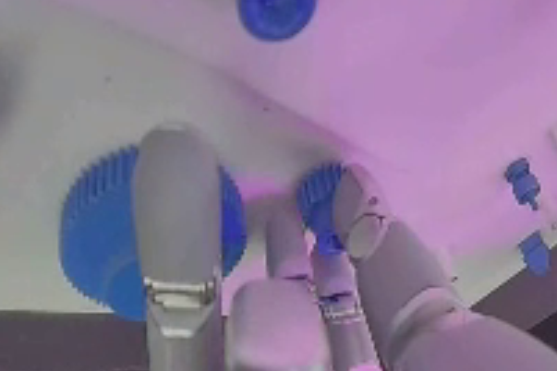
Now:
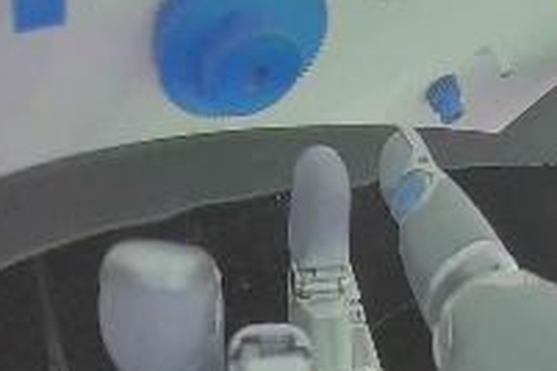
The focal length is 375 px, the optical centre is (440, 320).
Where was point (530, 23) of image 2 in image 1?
[477, 230]
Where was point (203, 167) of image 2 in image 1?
[123, 343]
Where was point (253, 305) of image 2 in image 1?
out of view
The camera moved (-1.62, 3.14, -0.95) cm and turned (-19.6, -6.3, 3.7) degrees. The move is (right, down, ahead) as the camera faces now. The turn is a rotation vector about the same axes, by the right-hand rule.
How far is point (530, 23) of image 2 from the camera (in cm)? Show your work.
Same point in image 1: (477, 230)
Lens distortion: too large to triangulate
Depth ≈ 20.8 cm
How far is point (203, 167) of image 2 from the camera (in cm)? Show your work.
Same point in image 1: (123, 343)
Lens distortion: too large to triangulate
Depth ≈ 17.0 cm
